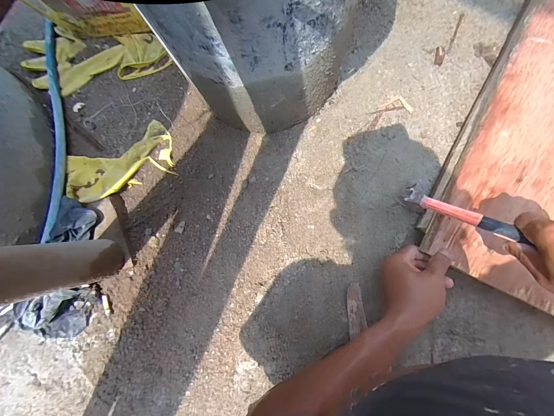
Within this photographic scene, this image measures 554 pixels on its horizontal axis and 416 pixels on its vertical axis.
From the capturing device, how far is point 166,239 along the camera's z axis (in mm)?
465

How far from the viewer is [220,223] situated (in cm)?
46.5

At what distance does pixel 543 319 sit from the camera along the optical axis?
0.414 meters

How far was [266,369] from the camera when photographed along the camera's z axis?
0.436 m

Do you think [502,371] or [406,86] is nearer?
[502,371]

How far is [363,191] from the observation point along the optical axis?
1.497ft

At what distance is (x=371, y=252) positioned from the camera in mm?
448

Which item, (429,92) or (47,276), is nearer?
(47,276)

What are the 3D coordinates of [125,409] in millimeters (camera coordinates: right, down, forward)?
(-251, 335, 438)

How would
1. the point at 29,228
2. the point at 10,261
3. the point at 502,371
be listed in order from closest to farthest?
the point at 502,371 < the point at 10,261 < the point at 29,228

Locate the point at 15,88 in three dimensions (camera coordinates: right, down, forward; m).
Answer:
(-0.450, -0.205, 0.453)

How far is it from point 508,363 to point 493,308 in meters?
0.379

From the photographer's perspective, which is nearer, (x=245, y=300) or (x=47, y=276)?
(x=47, y=276)

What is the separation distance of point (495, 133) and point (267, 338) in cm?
47.9

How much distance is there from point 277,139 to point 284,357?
0.371 meters

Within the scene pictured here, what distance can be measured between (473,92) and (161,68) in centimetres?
57.0

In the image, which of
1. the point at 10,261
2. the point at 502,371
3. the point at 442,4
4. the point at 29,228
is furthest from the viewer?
the point at 442,4

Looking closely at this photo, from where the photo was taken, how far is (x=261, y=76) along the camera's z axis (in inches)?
12.27

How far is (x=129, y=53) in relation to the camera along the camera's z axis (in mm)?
502

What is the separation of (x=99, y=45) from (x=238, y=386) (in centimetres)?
68.6

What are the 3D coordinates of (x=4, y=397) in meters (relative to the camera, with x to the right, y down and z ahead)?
(-0.459, 0.319, 0.444)

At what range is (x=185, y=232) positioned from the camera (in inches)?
18.29

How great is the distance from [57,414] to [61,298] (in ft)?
0.660
